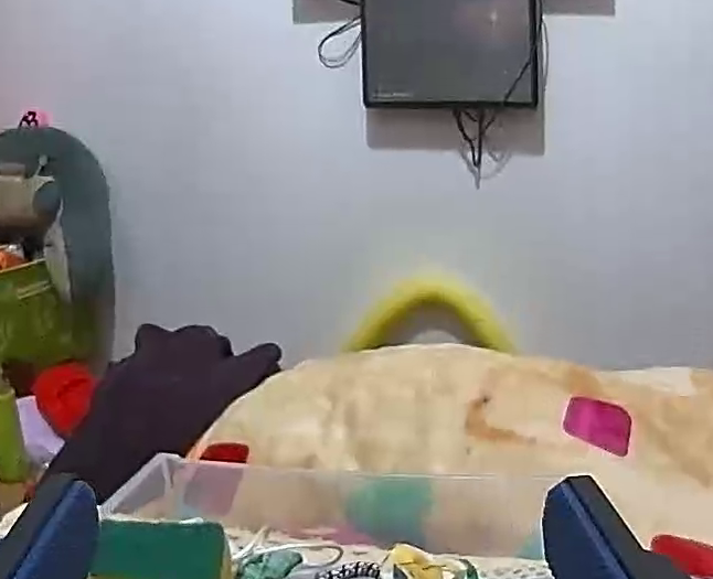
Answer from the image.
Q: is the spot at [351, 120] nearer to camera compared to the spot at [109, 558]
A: no
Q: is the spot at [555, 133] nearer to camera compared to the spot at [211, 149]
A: yes
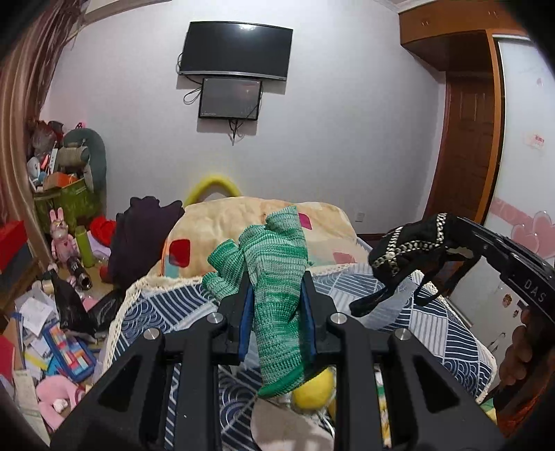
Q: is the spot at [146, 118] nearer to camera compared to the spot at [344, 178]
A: yes
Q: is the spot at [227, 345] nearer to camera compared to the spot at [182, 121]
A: yes
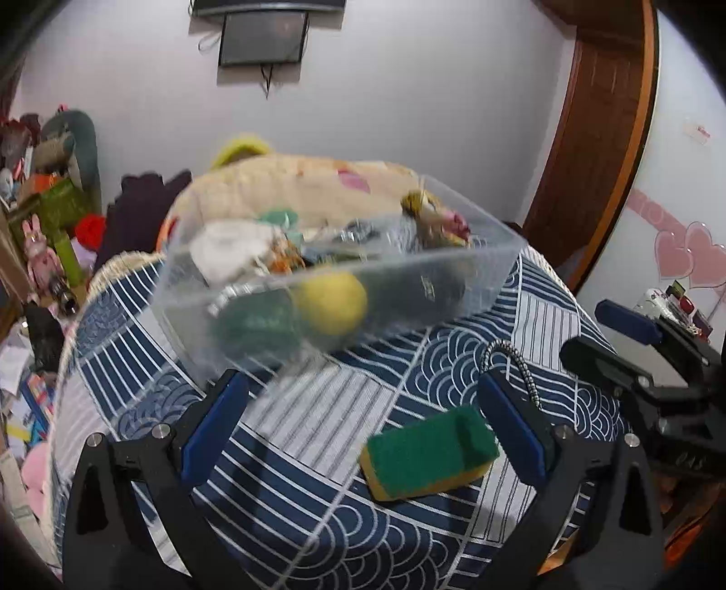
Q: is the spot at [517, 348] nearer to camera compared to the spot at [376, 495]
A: no
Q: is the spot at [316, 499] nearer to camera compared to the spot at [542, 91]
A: yes
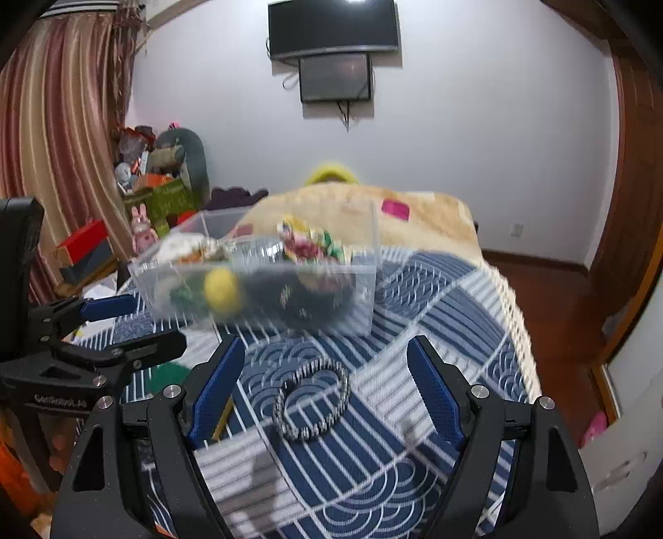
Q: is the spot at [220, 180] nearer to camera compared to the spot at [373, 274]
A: no
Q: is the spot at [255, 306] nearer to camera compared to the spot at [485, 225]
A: yes
